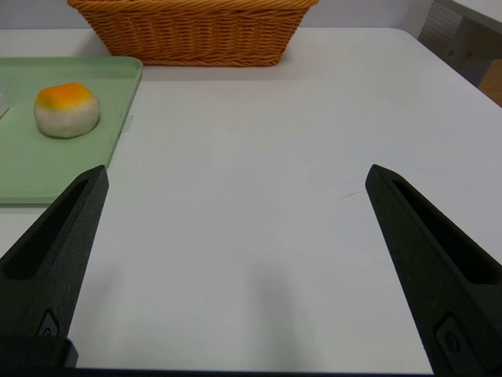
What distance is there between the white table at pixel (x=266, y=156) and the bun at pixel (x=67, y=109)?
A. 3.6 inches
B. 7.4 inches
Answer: B
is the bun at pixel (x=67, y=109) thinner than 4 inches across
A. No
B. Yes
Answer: B
